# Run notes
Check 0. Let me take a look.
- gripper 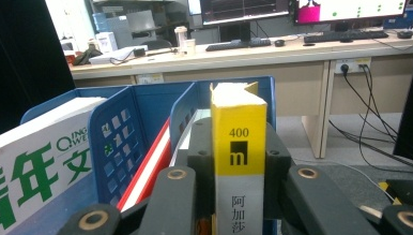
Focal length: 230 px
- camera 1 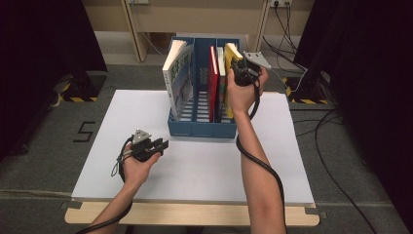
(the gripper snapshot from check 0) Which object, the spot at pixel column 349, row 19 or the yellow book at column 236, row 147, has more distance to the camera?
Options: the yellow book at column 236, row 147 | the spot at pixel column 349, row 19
the spot at pixel column 349, row 19
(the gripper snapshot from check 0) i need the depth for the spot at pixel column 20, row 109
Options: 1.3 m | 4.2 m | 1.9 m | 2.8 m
1.3 m
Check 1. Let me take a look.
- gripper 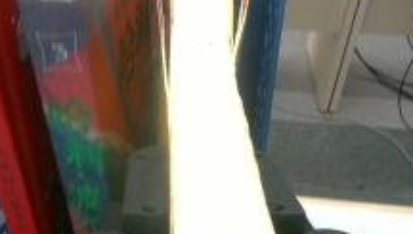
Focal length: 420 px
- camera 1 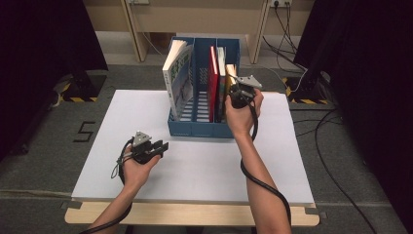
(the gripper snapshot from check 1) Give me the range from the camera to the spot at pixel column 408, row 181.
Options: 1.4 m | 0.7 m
1.4 m
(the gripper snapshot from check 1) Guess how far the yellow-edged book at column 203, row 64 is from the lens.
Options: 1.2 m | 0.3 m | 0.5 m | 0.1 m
0.1 m
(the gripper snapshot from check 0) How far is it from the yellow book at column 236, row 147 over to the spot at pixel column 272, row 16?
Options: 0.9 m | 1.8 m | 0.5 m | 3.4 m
1.8 m
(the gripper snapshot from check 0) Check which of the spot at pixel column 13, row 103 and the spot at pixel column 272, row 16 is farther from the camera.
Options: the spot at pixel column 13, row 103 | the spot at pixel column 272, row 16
the spot at pixel column 272, row 16
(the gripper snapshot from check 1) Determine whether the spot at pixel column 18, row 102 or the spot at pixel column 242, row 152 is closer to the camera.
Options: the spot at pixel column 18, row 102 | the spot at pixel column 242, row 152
the spot at pixel column 242, row 152
